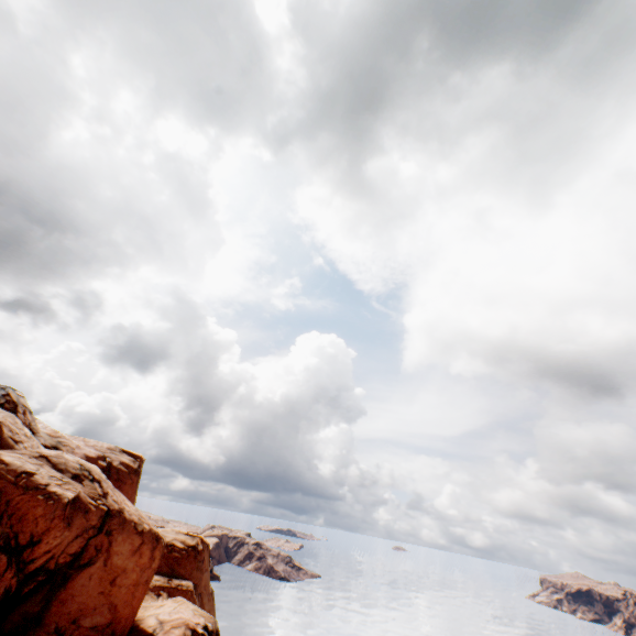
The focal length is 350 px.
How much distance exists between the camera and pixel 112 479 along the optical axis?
34.2 meters

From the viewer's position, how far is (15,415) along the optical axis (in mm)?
27673

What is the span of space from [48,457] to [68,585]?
8984 mm

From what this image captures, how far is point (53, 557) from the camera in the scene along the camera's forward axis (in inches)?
862

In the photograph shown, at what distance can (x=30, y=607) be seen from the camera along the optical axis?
2175 cm

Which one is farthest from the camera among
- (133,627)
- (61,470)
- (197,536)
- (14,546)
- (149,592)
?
(197,536)

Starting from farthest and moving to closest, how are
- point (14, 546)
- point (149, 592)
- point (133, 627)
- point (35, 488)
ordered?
point (149, 592) > point (133, 627) > point (35, 488) > point (14, 546)

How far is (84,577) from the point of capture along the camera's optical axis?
24434 mm

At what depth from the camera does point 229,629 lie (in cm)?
7210

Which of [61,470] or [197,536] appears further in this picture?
[197,536]

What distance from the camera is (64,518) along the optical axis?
22.8m

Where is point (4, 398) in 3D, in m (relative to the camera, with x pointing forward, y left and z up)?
(28.01, 25.65, -6.70)

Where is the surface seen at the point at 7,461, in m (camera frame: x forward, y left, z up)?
(22.58, 20.63, -9.58)

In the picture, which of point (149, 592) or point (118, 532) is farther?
point (149, 592)

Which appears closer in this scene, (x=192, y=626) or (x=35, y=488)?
(x=35, y=488)

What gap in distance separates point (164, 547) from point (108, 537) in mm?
7060

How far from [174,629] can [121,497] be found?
11421 millimetres

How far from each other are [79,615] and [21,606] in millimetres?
4113

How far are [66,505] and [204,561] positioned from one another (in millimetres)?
34694

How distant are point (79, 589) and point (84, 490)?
6522 mm

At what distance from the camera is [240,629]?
73125 millimetres

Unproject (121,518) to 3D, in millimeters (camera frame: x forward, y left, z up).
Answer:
(27757, 16016, -16386)

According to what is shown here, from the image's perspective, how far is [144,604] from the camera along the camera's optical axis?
32.6 metres
